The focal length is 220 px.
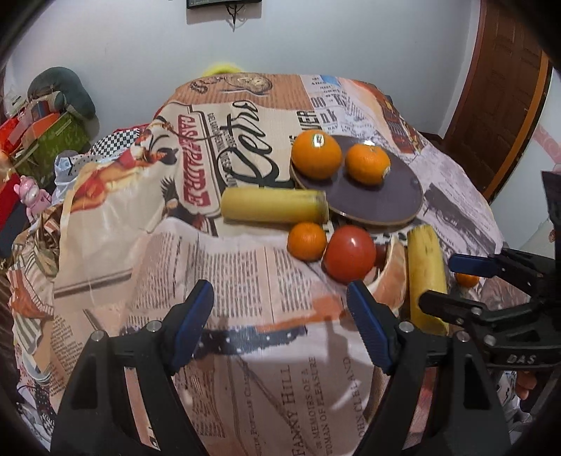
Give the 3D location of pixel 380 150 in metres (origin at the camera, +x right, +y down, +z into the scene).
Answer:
(0.136, -0.103, 0.259)

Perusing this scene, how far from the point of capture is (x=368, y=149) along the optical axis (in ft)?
0.840

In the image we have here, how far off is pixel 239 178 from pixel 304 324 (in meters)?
0.194

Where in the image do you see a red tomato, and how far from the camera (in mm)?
[349, 253], 173 mm

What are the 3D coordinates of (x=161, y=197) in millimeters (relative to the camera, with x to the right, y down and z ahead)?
(-149, -36, 240)

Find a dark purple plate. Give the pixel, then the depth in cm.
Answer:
[382,199], 26.6 cm

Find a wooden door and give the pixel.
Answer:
(504, 84)

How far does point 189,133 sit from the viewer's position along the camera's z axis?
13.53 inches

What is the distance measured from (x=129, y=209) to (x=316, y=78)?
0.600 meters

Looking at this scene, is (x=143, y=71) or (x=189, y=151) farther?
(x=143, y=71)

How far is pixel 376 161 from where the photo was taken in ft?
0.816

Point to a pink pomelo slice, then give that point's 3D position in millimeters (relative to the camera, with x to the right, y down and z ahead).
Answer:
[392,273], at (96, 41, 165)

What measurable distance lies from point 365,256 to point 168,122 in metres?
0.377

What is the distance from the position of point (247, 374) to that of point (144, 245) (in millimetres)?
174

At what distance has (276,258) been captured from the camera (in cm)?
20.2

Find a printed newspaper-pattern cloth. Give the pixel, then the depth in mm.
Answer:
(245, 350), 147 mm

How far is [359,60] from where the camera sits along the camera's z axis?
1073 millimetres

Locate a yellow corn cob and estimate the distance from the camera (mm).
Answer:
[274, 206], 209 mm

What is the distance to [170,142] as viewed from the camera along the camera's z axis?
30.5 centimetres

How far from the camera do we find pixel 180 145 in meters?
0.311

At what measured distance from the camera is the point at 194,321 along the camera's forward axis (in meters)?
0.080

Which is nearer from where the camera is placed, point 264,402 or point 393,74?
point 264,402

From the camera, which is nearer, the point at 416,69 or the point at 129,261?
the point at 129,261
